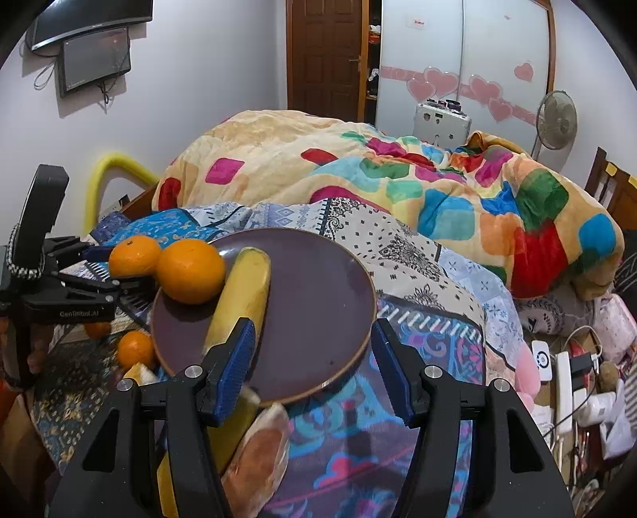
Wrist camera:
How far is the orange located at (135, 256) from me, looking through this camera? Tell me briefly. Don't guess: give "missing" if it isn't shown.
Looks like 192mm.
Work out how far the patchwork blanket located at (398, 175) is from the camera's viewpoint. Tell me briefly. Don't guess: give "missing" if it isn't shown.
Roughly 518mm.
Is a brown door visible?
yes
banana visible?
yes
